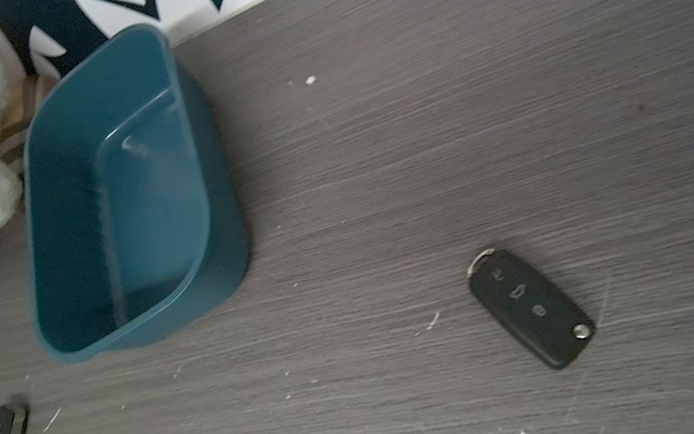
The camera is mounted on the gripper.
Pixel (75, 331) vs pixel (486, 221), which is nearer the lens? Pixel (486, 221), it seems.
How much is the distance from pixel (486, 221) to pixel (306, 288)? That's roughly 13.5 cm.
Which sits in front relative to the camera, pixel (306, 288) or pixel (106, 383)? Looks like pixel (306, 288).
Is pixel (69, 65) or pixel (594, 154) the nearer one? Pixel (594, 154) is closest.
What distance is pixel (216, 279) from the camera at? The camera is 27.7 cm from pixel (216, 279).
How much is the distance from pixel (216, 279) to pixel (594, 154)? 25.7 cm or so.
